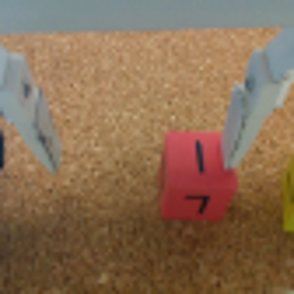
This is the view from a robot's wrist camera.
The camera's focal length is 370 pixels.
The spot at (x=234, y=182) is 40 mm above the table.
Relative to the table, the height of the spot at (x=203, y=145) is 42 mm.
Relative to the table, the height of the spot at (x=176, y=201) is 24 mm.
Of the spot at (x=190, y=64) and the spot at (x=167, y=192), the spot at (x=190, y=64) is lower.
